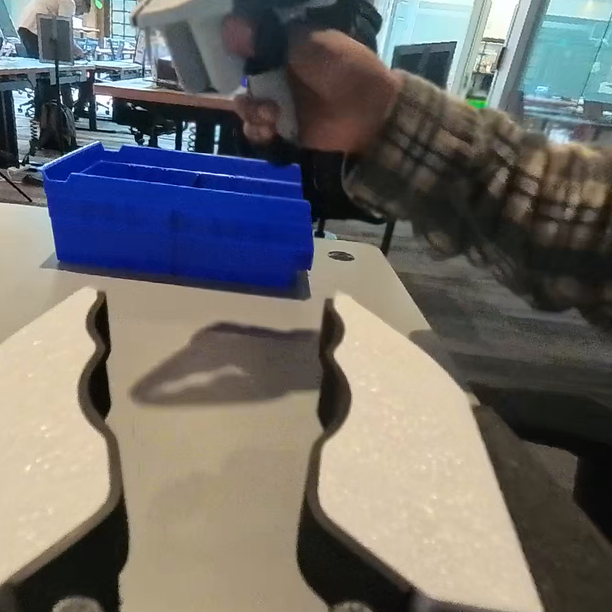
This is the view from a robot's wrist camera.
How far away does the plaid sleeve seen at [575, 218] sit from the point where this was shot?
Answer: 41.1 cm.
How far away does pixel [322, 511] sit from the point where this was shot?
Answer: 7.1 cm.
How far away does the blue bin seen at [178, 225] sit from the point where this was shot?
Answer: 53.9 cm.
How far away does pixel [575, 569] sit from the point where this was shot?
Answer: 7.0 cm.
